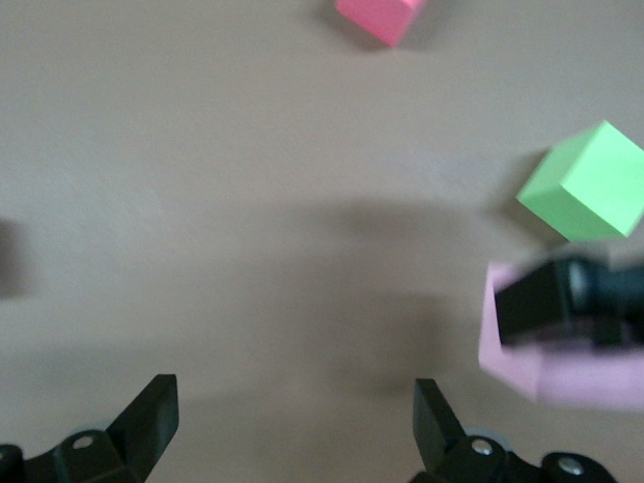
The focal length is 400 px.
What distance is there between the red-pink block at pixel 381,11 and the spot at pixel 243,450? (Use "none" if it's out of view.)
Taking depth into account, the red-pink block at pixel 381,11 and the spot at pixel 243,450 are 365 millimetres apart.

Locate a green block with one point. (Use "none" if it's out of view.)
587,182

